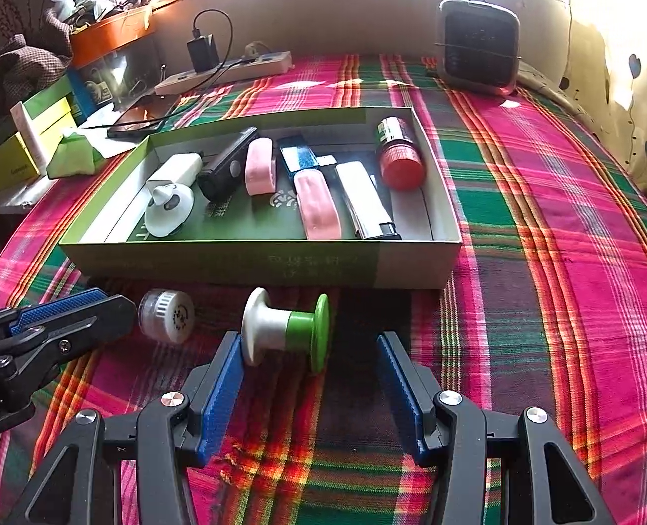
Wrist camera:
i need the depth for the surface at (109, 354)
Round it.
around 0.14 m

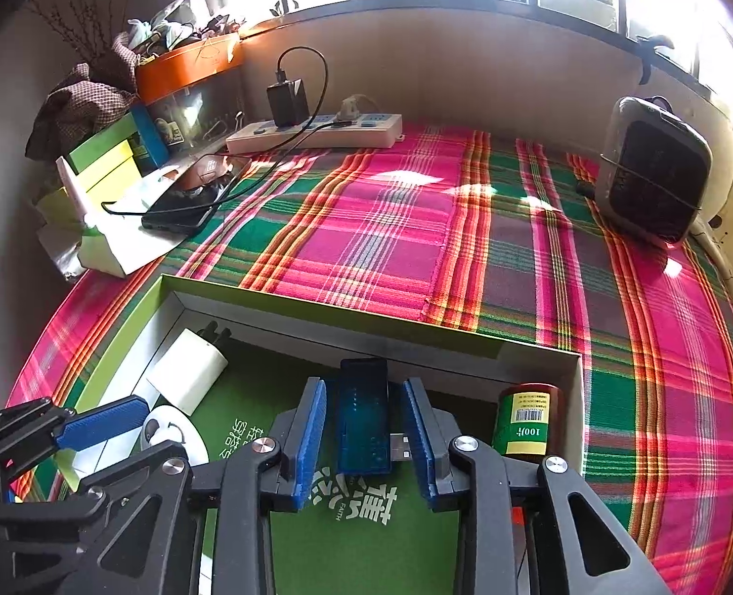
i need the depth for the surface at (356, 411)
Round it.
around 0.12 m

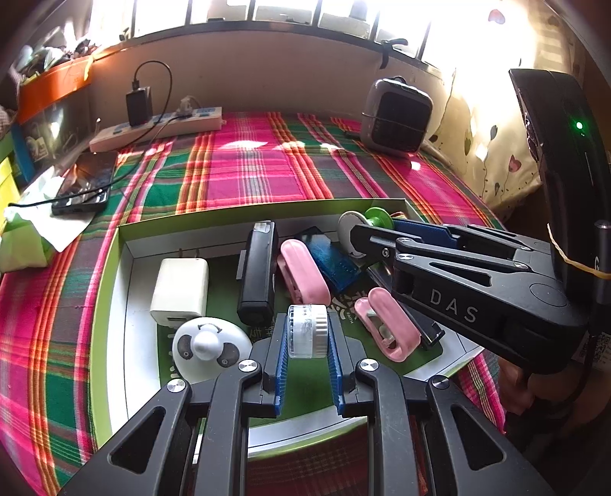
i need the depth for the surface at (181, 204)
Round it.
around 0.20 m

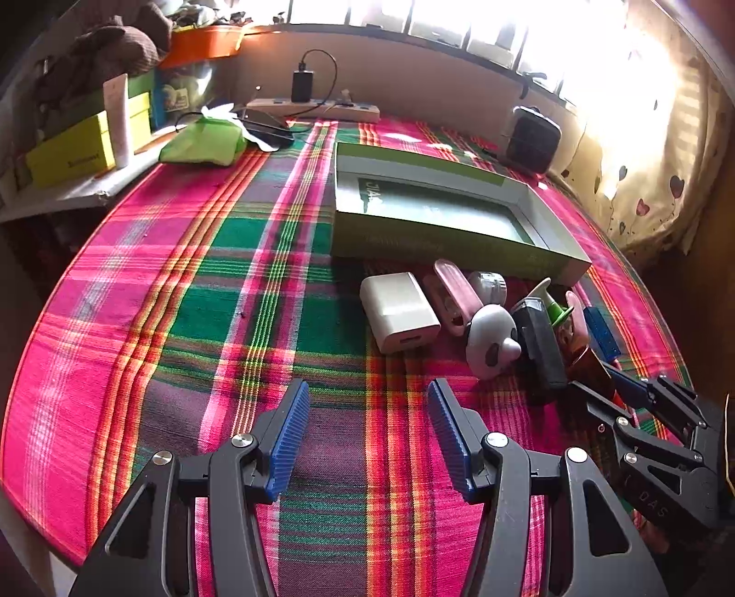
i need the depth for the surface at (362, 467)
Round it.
around 0.11 m

